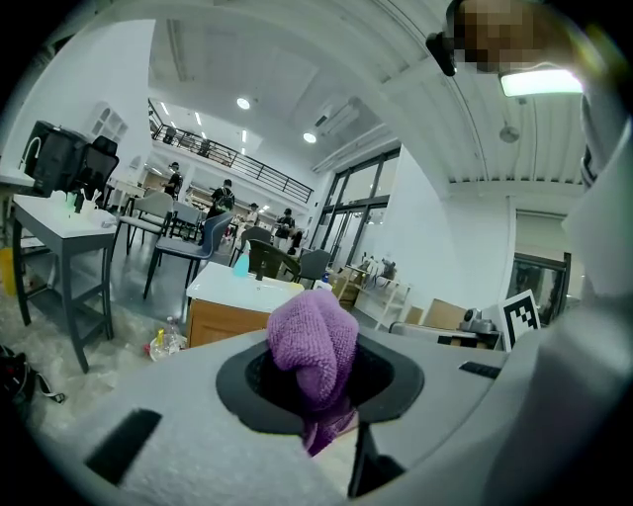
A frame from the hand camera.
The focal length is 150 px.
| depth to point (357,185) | 4.8 m. |
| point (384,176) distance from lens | 3.8 m. |
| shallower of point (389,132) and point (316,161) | Point (389,132). |
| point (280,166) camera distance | 5.8 m. |
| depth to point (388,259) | 2.8 m. |
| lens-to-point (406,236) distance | 2.6 m. |
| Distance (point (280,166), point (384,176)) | 4.2 m. |
